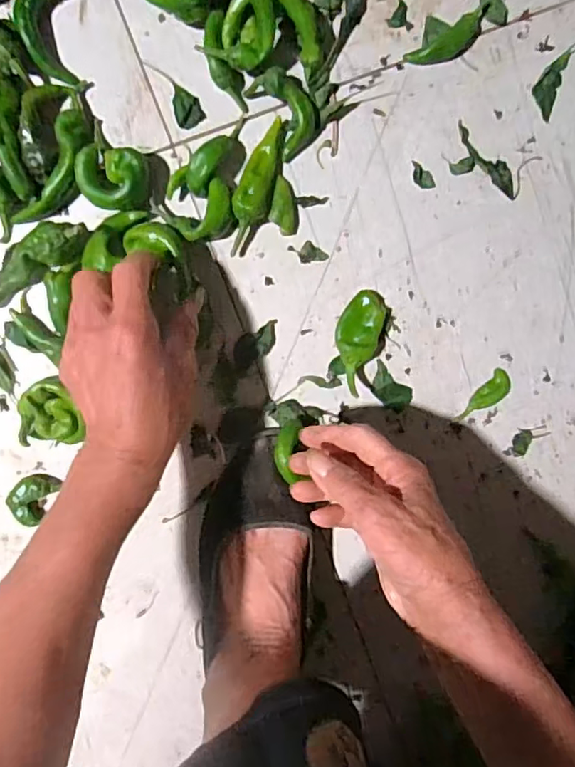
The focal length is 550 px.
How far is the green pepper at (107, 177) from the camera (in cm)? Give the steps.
Opposite edges: (75, 177), (150, 177)
True size: about 5.5 cm
Size in the image = 150 - 75 = 75 px
Distance = focal length * true size / size in the image = 550 * 5.5 / 75 = 40.3 cm
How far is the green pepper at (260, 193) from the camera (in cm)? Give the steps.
Opposite edges: (278, 117), (238, 254)
True size: about 10.8 cm
Size in the image = sqrt((278 - 238)^2 + (254 - 117)^2) = 143 px
Distance = focal length * true size / size in the image = 550 * 10.8 / 143 = 41.5 cm
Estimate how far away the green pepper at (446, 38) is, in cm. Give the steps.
Opposite edges: (403, 60), (482, 26)
True size: about 6.6 cm
Size in the image = sqrt((482 - 403)^2 + (60 - 26)^2) = 86 px
Distance = focal length * true size / size in the image = 550 * 6.6 / 86 = 42.2 cm
